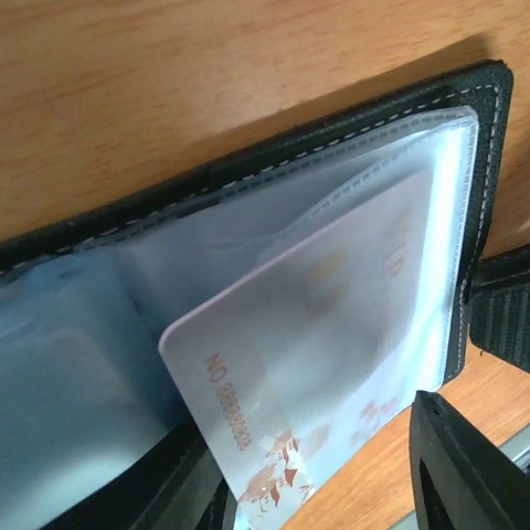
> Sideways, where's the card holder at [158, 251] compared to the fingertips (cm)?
left: 2.5
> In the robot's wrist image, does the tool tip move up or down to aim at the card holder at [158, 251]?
up
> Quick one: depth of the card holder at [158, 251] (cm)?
6.3
